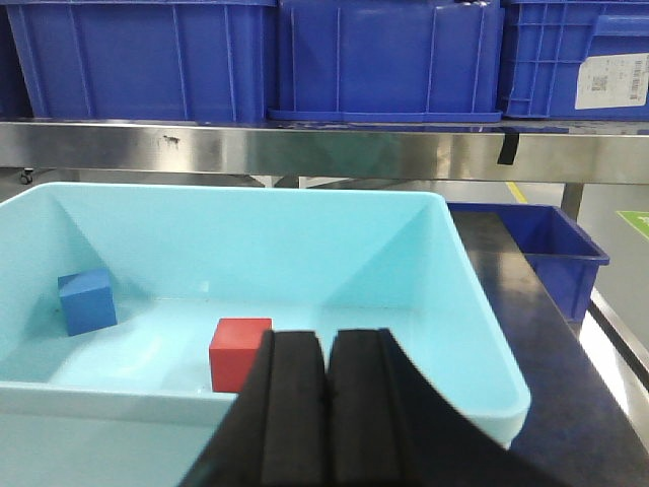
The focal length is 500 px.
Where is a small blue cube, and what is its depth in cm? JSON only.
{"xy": [85, 302], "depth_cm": 37.4}
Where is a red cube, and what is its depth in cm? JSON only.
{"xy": [236, 352], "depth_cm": 29.9}
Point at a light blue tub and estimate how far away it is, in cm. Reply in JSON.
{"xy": [467, 304], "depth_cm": 25.5}
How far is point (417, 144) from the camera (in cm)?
59.2
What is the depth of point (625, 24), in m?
0.69
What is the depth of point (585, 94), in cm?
74.2
